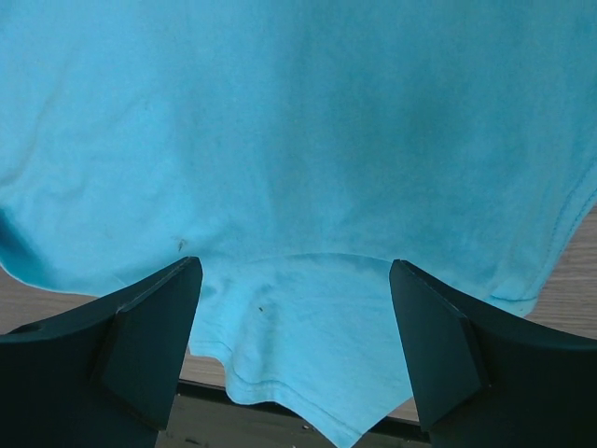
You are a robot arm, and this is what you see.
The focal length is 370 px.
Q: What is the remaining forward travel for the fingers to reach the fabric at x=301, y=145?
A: 2.9 in
